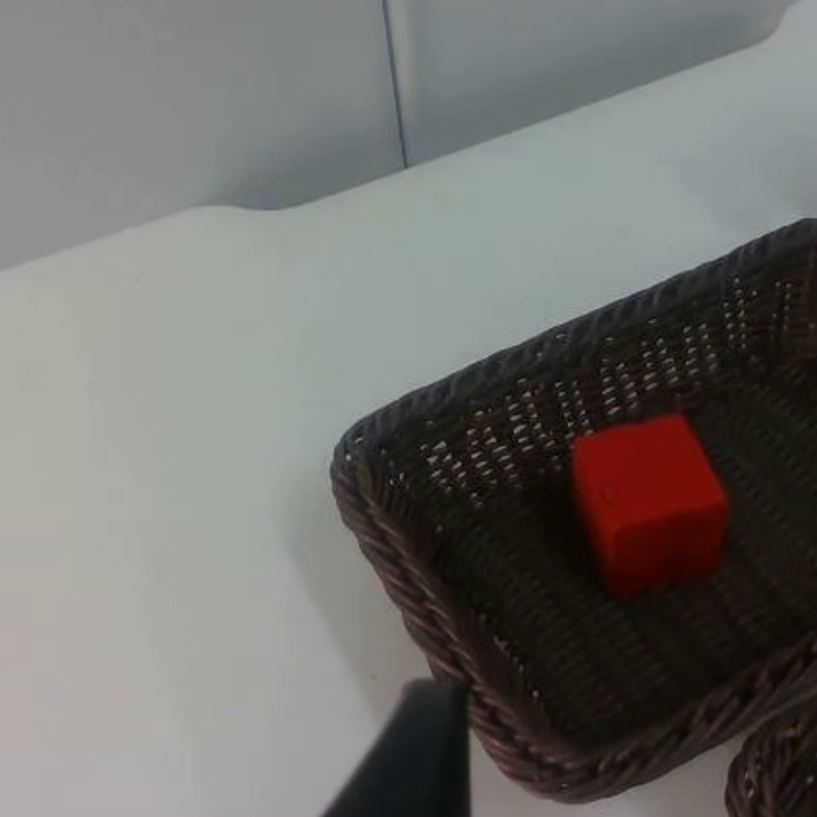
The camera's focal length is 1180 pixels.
Tell me how wide the red cube is.
5.8 centimetres
